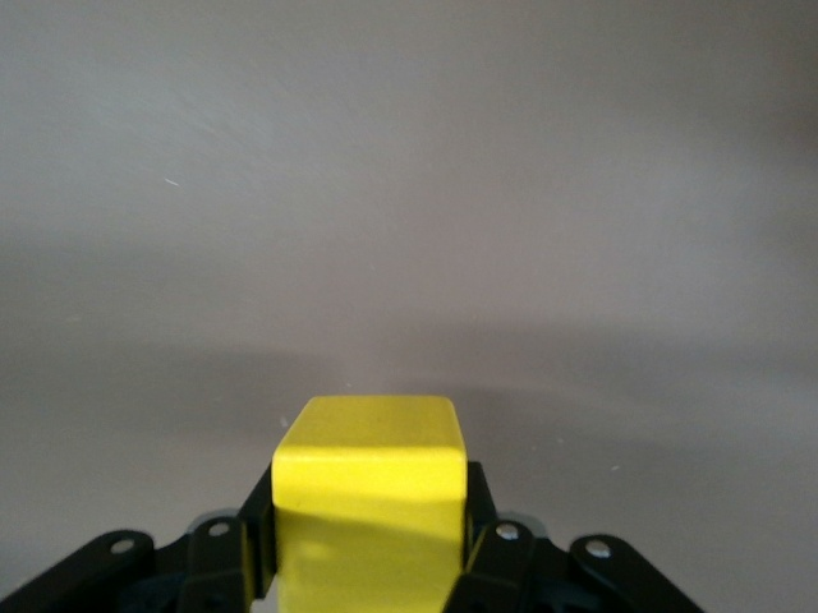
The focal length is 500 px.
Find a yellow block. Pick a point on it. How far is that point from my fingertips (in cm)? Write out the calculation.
Where the fingertips would meet: at (379, 488), depth ≈ 16.4 cm
Yellow block: at (372, 491), depth ≈ 12.5 cm
Forward = object depth - fingertip depth = 12.5 - 16.4 = -3.9 cm
Right of the fingertips ≈ 0.1 cm
Down from the fingertips ≈ -1.3 cm
Straight-line distance = √(forward² + right² + down²) = √((-3.9)² + 0.1² + (-1.3)²) = 4.1 cm
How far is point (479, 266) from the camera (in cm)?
26.8
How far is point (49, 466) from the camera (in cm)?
28.8
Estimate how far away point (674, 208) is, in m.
0.262
